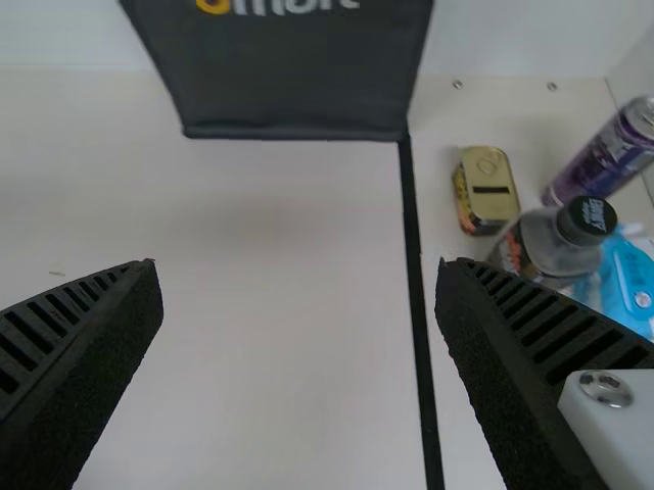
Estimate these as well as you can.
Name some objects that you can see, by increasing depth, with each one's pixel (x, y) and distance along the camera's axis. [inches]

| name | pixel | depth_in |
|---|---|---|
| clear bottle with black cap | [551, 247] | 13.6 |
| blue plastic pack | [622, 289] | 14.7 |
| purple spray can | [623, 147] | 15.3 |
| black fabric bag | [293, 69] | 17.3 |
| yellow rectangular tin can | [486, 198] | 18.2 |

